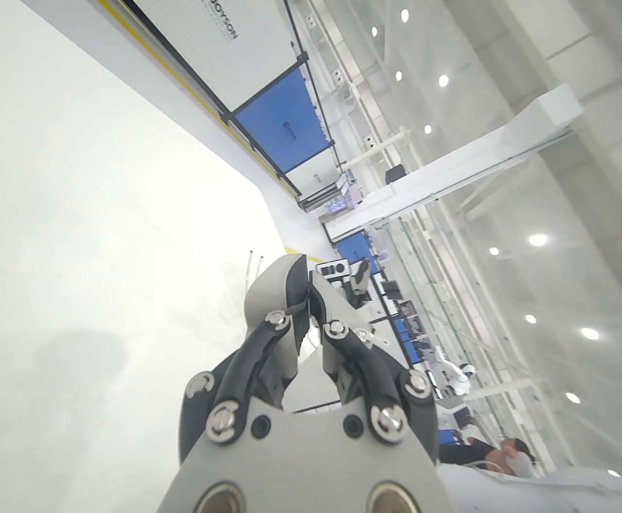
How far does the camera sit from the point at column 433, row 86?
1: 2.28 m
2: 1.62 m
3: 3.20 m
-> 3
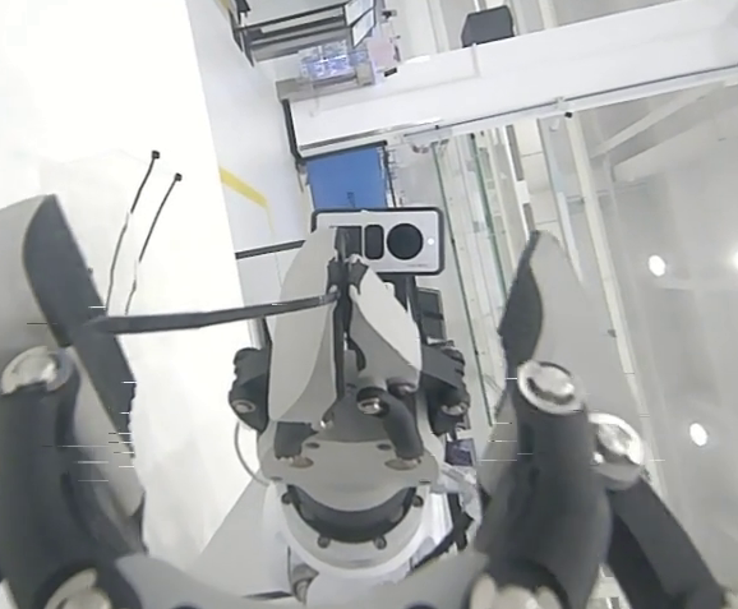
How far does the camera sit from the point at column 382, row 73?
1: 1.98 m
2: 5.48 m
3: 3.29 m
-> 3
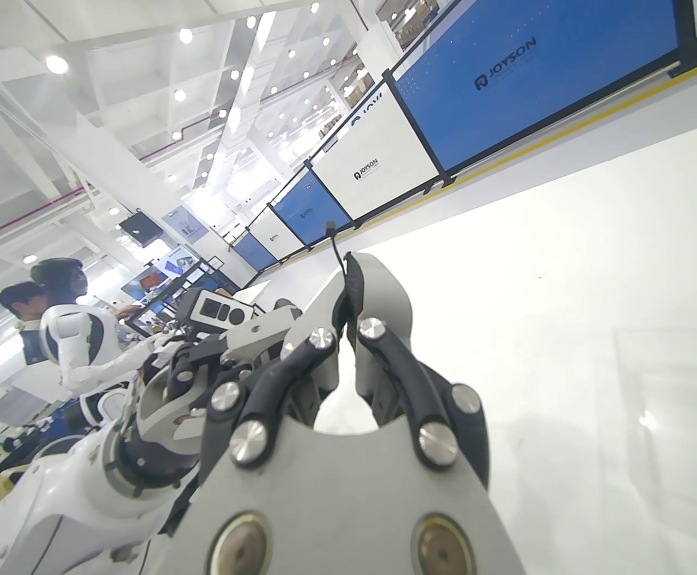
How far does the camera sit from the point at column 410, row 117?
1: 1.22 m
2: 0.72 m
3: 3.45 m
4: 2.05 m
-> 4
